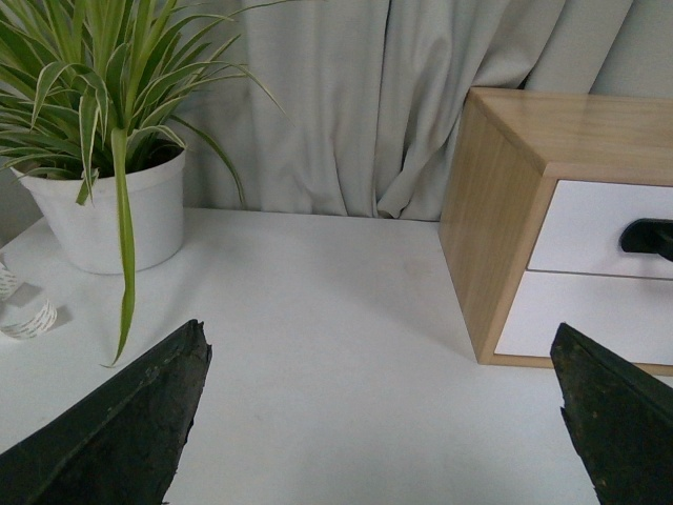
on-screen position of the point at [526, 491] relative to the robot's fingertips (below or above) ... below
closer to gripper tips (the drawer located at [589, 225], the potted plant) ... the drawer
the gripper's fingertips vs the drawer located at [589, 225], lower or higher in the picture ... lower
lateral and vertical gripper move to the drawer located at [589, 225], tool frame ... 19.5 cm right; 7.5 cm down
